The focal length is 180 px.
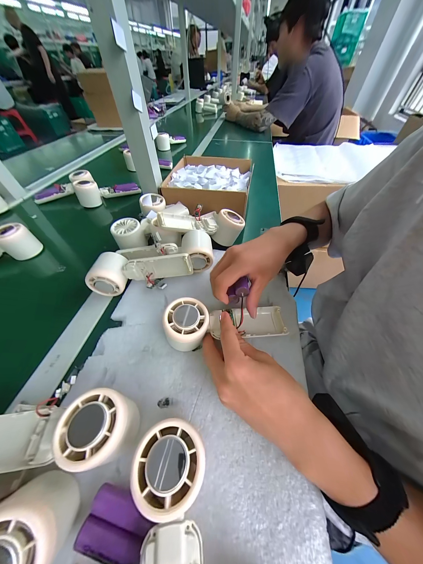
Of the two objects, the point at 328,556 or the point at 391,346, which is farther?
the point at 391,346

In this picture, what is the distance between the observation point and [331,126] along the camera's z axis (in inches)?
38.86

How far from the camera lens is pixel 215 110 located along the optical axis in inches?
53.91

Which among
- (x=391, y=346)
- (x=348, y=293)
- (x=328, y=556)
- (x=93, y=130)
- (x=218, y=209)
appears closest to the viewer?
(x=328, y=556)

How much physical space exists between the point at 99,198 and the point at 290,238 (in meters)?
0.517

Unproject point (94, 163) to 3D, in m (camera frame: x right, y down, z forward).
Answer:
(-0.471, -0.478, 0.726)

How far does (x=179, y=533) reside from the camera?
0.423ft

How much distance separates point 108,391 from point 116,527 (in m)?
0.098

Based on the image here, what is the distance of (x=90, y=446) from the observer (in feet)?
0.478

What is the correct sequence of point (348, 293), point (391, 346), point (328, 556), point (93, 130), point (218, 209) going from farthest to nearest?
point (93, 130)
point (218, 209)
point (348, 293)
point (391, 346)
point (328, 556)

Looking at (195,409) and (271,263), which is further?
(271,263)

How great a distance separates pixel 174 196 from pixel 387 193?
365 millimetres

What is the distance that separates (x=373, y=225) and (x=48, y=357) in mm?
473

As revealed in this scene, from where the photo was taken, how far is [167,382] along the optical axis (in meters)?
0.222

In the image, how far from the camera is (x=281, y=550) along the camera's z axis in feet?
0.477

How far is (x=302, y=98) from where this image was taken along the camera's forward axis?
89.7cm

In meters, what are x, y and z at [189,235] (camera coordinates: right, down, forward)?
(-0.039, -0.082, 0.320)

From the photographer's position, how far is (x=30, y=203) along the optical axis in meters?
0.542

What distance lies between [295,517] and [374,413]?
0.128m

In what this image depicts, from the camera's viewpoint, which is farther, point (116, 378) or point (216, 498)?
point (116, 378)

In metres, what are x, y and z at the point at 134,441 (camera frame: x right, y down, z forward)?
(-0.079, 0.163, 0.183)

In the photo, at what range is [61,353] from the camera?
252 millimetres

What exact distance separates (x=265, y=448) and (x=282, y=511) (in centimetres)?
4.2
